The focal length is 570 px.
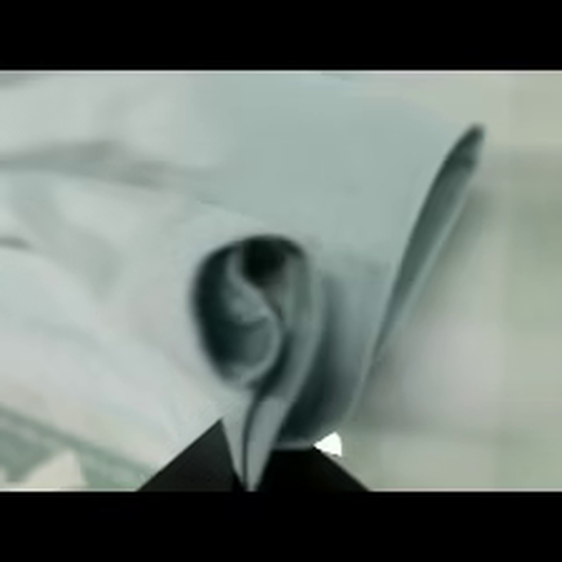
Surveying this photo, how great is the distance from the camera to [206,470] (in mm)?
141

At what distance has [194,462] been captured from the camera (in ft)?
0.477
